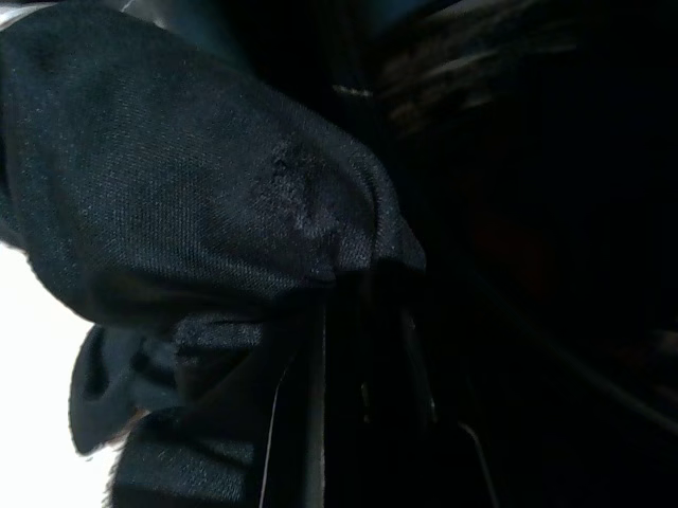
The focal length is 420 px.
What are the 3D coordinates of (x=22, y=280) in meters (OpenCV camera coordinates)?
(-0.147, 0.013, 0.191)

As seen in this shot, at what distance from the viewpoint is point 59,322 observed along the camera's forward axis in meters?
0.187

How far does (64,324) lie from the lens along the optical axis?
0.187 m

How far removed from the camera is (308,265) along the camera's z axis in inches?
4.27

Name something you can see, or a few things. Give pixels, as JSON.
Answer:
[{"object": "dark fabric", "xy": [201, 211]}]

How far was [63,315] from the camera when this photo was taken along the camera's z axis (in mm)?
189

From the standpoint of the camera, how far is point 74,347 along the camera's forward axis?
18.3 cm

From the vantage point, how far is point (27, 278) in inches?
7.55

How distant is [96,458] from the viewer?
0.548 feet

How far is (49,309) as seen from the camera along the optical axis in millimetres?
188
